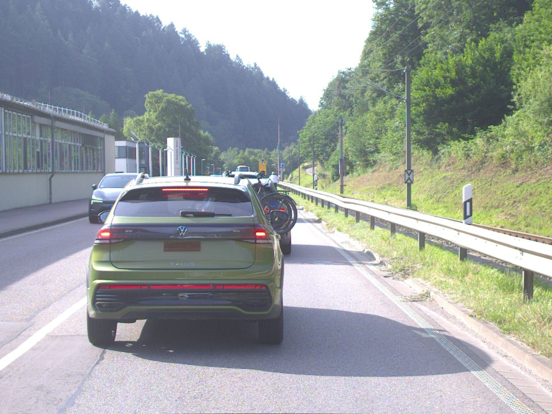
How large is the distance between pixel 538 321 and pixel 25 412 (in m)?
5.43

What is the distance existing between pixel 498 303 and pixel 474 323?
47cm

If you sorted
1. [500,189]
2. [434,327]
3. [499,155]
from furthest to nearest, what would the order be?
[499,155], [500,189], [434,327]

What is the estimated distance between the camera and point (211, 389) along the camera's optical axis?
27.9 ft

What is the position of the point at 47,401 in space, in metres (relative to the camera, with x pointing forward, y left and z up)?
(7.85, 1.52, -1.29)

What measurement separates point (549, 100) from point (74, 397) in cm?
4967

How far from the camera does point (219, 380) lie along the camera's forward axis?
8991mm

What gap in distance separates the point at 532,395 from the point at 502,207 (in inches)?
1788

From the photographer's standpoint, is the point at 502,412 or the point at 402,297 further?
the point at 402,297

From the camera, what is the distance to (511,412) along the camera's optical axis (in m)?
7.67

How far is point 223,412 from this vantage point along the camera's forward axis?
7634 mm

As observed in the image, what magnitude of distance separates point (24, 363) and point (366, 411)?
319 centimetres

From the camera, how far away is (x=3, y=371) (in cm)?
913

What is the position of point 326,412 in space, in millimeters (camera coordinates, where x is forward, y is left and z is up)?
(7679, -329, -1322)

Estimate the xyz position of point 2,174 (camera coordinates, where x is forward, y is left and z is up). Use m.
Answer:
(42.21, 9.78, 1.15)

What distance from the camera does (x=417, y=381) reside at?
8.72 metres

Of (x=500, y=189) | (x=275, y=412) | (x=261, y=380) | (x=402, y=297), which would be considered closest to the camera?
(x=275, y=412)

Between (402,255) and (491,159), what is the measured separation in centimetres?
5421

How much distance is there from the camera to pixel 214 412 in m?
7.58

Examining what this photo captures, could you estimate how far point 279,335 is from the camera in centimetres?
974

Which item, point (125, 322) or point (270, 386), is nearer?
point (270, 386)

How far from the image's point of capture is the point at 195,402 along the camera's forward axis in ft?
25.8

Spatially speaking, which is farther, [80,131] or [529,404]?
[80,131]
